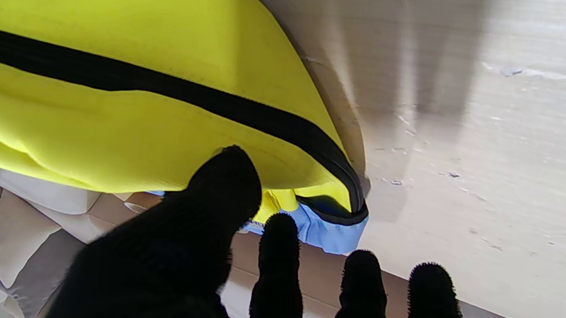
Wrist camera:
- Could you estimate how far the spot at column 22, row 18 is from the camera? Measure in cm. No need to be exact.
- around 13cm
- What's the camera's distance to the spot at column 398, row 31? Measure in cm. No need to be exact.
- around 13cm
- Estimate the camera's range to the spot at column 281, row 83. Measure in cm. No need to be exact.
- around 13cm
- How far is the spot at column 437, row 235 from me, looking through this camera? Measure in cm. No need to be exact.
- around 28cm
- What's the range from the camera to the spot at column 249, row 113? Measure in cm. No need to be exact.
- around 13cm
